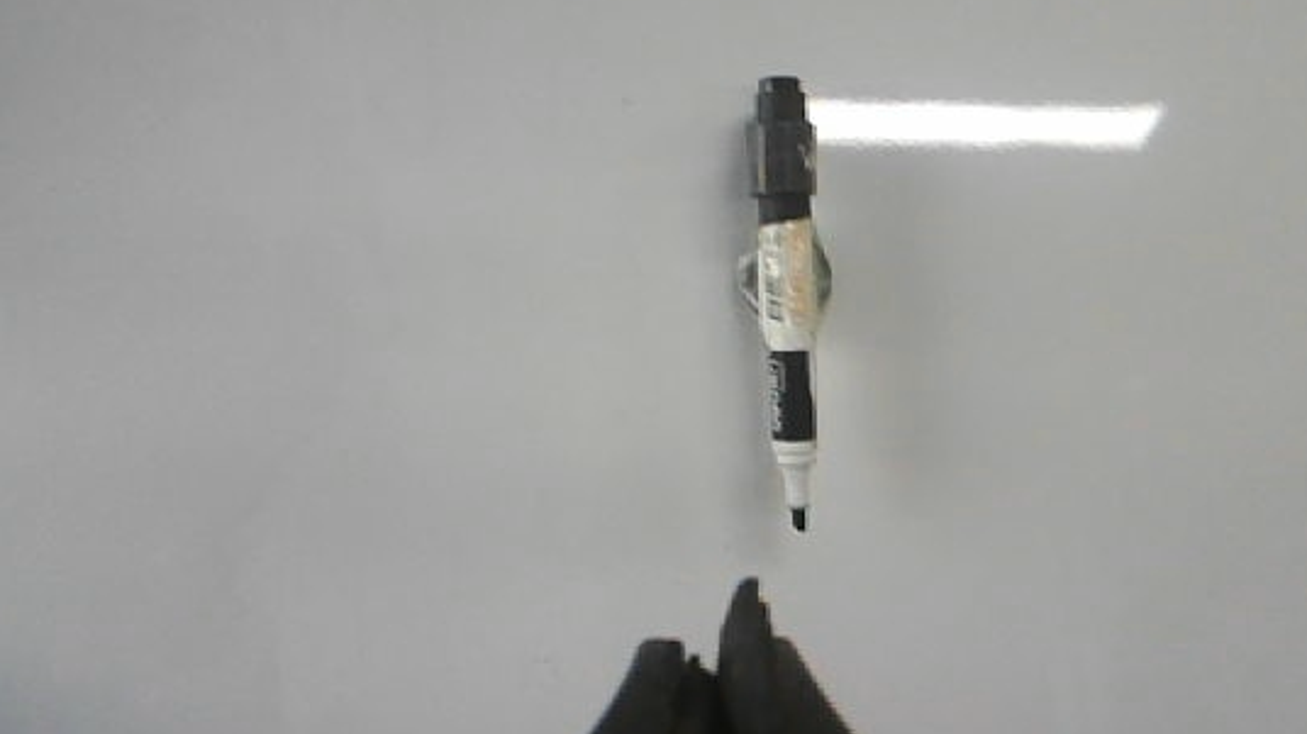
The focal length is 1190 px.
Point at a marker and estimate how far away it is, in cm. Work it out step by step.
Pixel: (781, 140)
Opposite edges: (781, 76), (801, 529)
Span in pixels = sqrt((801 - 781)**2 + (529 - 76)**2) = 453 px
Actual span ~ 13.6 cm
Depth = focal length * actual span / span in pixels = 1190 * 13.6 / 453 = 35.7 cm
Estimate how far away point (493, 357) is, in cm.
38.4
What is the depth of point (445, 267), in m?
0.38
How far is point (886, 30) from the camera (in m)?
0.37
